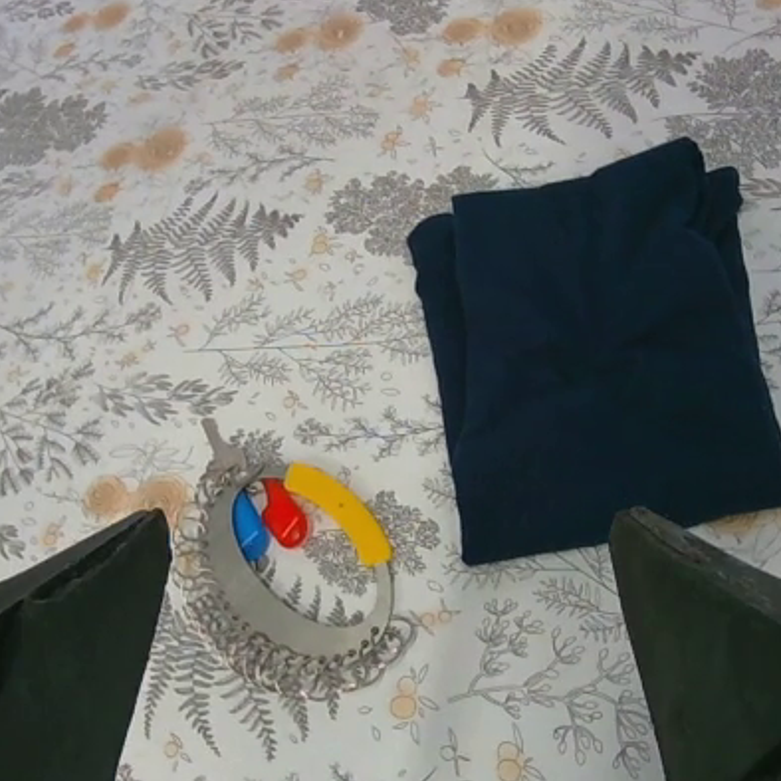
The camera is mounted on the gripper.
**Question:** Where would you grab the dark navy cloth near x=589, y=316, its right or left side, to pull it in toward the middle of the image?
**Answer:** left

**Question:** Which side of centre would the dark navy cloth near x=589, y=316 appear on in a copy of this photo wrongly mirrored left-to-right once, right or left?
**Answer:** left

